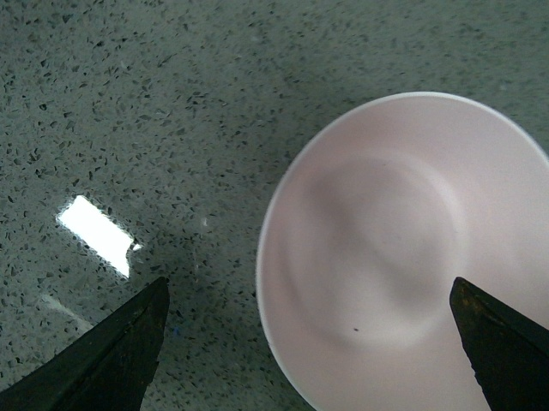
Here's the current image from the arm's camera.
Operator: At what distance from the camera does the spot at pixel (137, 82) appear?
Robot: Somewhere near 5.5 in.
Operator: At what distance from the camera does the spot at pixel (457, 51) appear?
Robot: Somewhere near 6.5 in.
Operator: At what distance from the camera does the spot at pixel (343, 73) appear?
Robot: Somewhere near 6.1 in.
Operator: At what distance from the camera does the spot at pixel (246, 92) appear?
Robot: Somewhere near 5.8 in.
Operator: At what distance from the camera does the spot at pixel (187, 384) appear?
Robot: Somewhere near 5.6 in.
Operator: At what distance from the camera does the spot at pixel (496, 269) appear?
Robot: Somewhere near 5.7 in.
